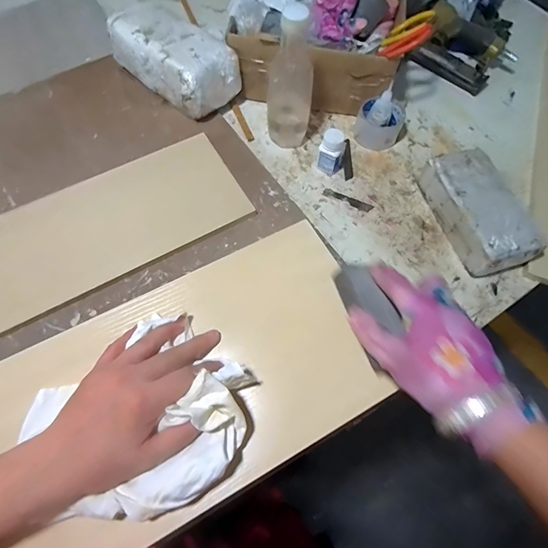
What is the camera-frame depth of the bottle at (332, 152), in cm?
61.8
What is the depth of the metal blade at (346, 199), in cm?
62.7
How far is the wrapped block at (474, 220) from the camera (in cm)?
57.9
